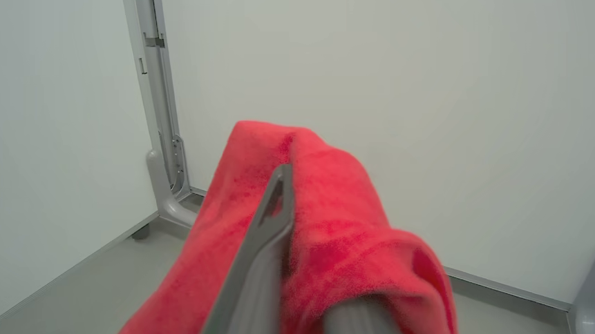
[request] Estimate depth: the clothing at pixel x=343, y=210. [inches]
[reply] Depth: 3.5 inches.
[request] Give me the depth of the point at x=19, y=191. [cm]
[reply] Maybe 56.8 centimetres.
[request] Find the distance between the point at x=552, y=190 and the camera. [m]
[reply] 0.578 metres from the camera.
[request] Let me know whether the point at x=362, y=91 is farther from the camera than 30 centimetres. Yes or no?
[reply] Yes
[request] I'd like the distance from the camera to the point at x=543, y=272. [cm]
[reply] Maybe 64.2 centimetres.
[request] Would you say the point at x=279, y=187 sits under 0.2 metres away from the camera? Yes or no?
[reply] Yes
